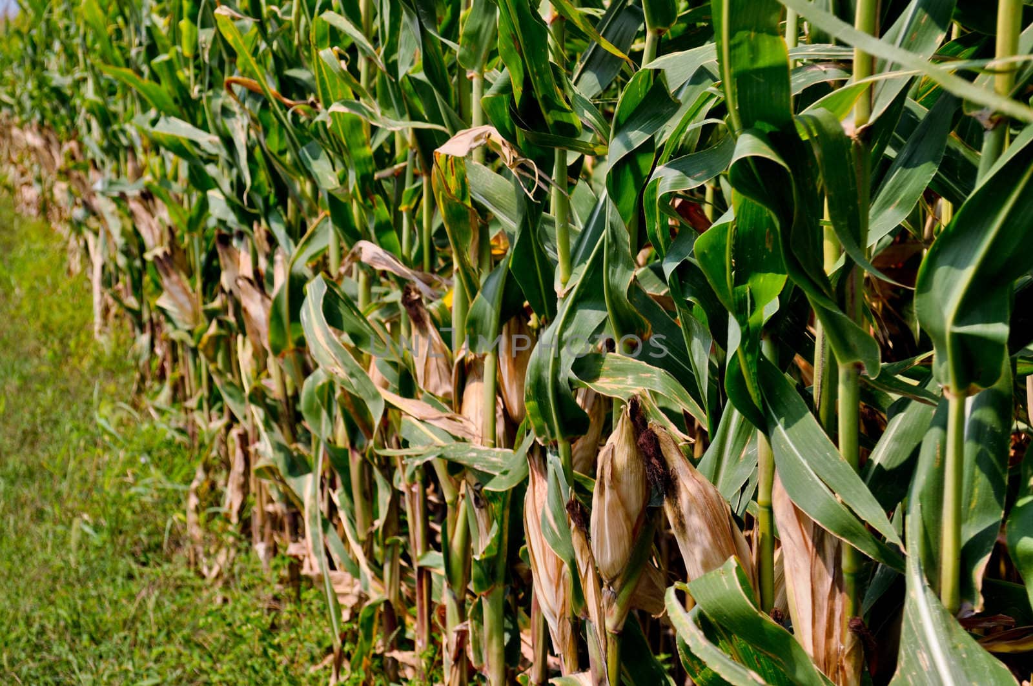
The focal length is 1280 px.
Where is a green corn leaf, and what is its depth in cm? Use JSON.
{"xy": [822, 474], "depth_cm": 135.6}
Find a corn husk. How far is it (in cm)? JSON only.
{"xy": [549, 564], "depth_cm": 180.1}
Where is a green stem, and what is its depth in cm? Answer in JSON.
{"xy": [851, 459], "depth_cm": 136.8}
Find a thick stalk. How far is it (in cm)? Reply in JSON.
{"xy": [560, 173], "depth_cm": 169.9}
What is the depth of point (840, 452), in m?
1.369
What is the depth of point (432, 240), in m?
2.271
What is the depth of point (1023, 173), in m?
1.201
